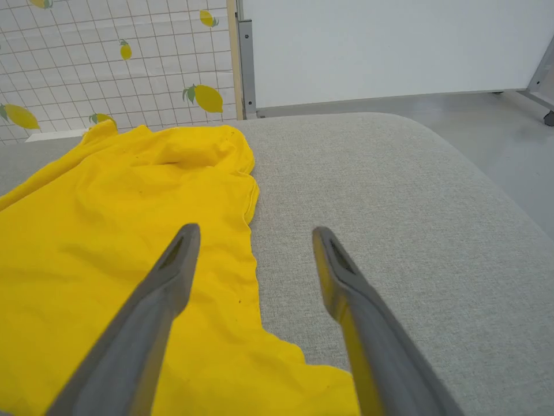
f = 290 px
### Judging by depth only, is the spot at [265, 18] nearer to the viewer than the spot at [520, 26]?
yes

### Judging by depth only, is the spot at [9, 89] nearer to the viewer than the spot at [295, 152]?
no

### Judging by depth only, is the spot at [118, 35] nearer to the viewer than the spot at [544, 59]?
yes

### What's the depth to the spot at [289, 227] (cm)? Just the number.
26.3

